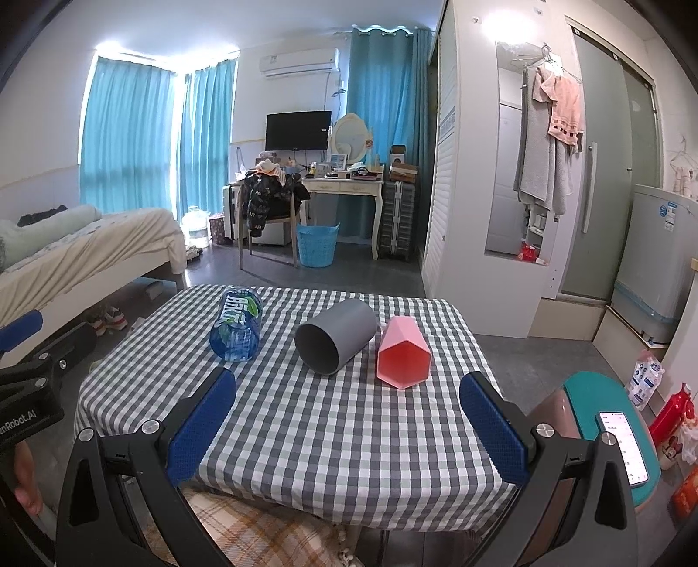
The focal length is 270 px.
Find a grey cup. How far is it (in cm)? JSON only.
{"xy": [335, 337], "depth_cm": 30.1}
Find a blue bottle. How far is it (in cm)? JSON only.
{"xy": [234, 337], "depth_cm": 31.4}
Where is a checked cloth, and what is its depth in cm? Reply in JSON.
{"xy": [345, 447], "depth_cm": 23.0}
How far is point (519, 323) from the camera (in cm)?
126.2
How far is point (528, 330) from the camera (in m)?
1.27
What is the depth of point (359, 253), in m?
2.53
